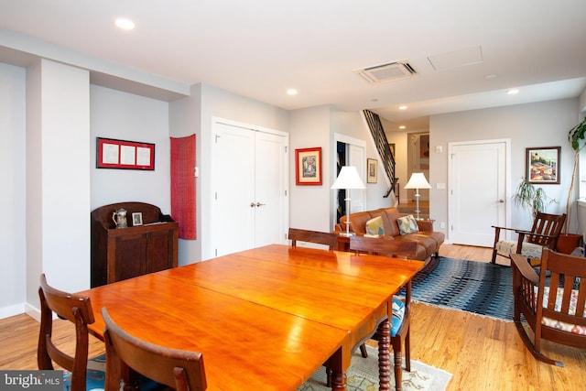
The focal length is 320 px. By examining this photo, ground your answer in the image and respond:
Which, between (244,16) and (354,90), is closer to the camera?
(244,16)

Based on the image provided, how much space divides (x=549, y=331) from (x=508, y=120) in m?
4.82

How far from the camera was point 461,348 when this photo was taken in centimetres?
235

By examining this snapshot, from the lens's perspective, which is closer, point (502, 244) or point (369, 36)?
point (369, 36)

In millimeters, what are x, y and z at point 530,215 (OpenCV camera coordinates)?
(4132, 350, 5551)

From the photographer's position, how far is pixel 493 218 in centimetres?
589

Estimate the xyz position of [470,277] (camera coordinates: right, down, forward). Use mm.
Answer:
(2268, 1055, 4086)

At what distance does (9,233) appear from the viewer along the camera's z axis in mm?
2926

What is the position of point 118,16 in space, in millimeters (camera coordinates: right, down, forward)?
(-1252, -1281, 2291)

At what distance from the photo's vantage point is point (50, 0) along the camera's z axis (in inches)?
82.1

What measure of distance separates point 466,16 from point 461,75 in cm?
134

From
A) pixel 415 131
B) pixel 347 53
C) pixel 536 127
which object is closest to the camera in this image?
pixel 347 53

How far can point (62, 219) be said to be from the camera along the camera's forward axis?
9.36 ft

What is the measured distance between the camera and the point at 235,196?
424 centimetres

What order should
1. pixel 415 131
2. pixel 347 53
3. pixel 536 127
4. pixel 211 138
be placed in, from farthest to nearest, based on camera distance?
pixel 415 131, pixel 536 127, pixel 211 138, pixel 347 53

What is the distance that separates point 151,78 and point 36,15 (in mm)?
1237

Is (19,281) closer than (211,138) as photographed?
Yes

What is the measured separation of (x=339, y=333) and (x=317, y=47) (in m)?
2.49

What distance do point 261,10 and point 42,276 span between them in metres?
2.03

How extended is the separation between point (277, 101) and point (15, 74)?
112 inches

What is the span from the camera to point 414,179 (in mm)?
5410

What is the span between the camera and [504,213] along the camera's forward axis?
227 inches

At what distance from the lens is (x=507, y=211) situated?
5.75 meters
